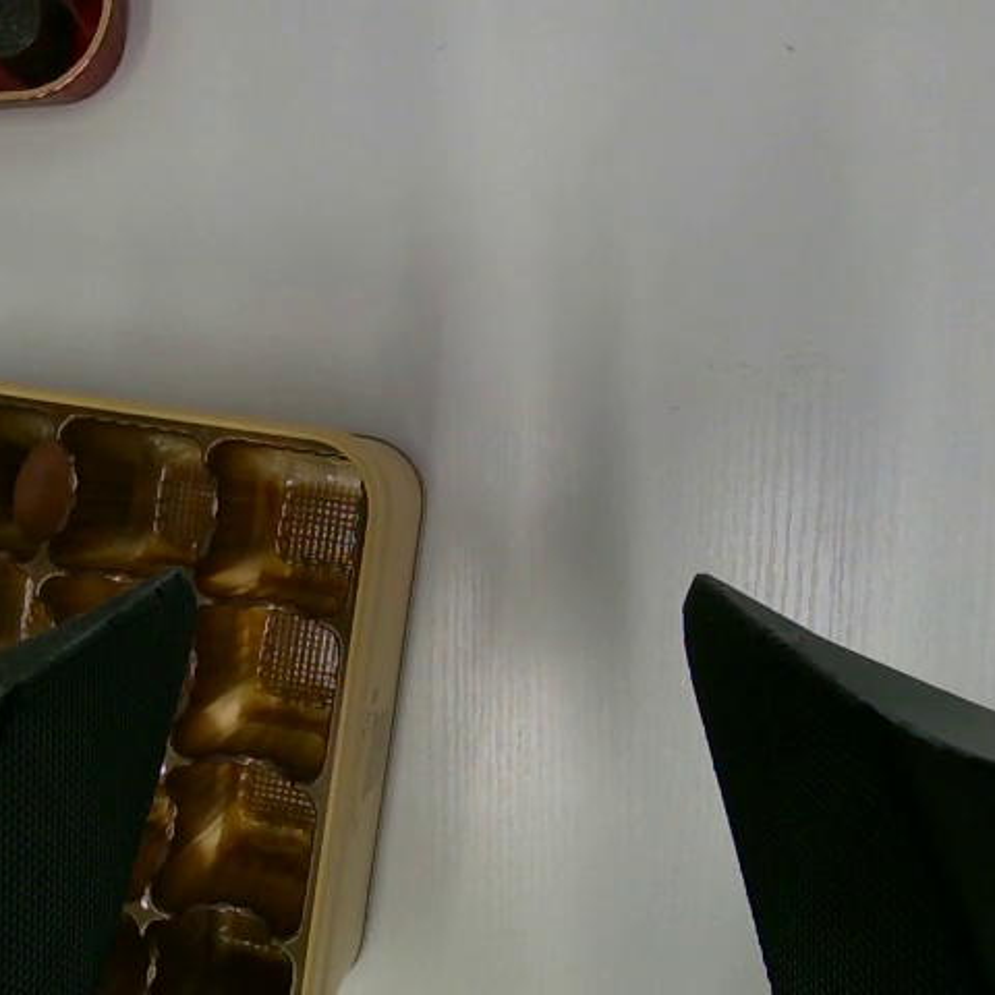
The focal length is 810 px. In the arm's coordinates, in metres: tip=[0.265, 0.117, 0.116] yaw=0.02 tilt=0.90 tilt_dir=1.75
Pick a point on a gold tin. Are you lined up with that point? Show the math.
Gold tin: at (376, 705)
Where the gripper would land if it went straight down: (505, 559)
Gap right in the image ≈ -0.033 m
Gap up in the image ≈ -0.040 m
Image right, in the arm's axes = (cos(yaw), sin(yaw)) = (cos(0.02), sin(0.02)) = (1.000, 0.020)
Image up, in the arm's axes = (-sin(yaw), cos(yaw)) = (-0.020, 1.000)
Move = gap right × image right + gap up × image up = -0.033 × (1.000, 0.020) + (-0.040) × (-0.020, 1.000) = (-0.032, -0.041) m
Target = tip + move = (0.265, 0.117) + (-0.032, -0.041) = (0.233, 0.076) m
Distance to move = √((-0.032)² + (-0.041)²) = 0.052 m
Lined up (within 0.02 m)? 0.052 ≥ 0.02, so no
